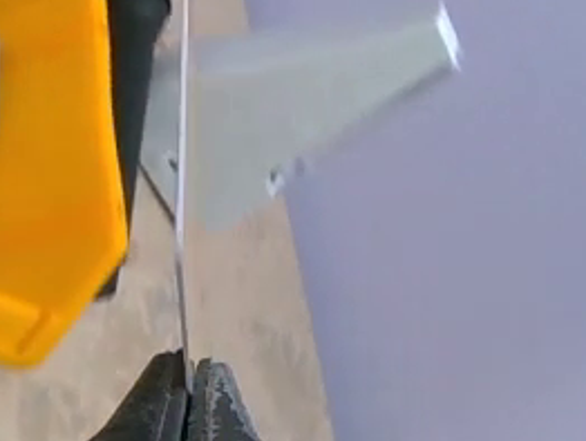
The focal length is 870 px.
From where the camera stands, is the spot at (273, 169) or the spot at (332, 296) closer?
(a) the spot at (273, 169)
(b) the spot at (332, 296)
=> a
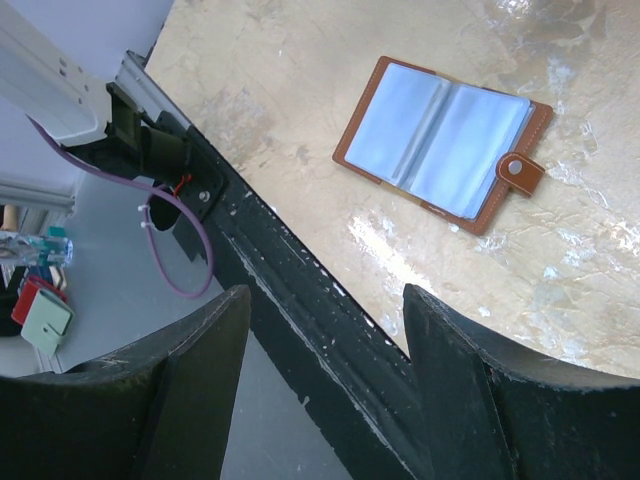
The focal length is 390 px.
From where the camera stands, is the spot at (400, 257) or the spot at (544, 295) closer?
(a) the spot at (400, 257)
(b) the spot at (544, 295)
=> b
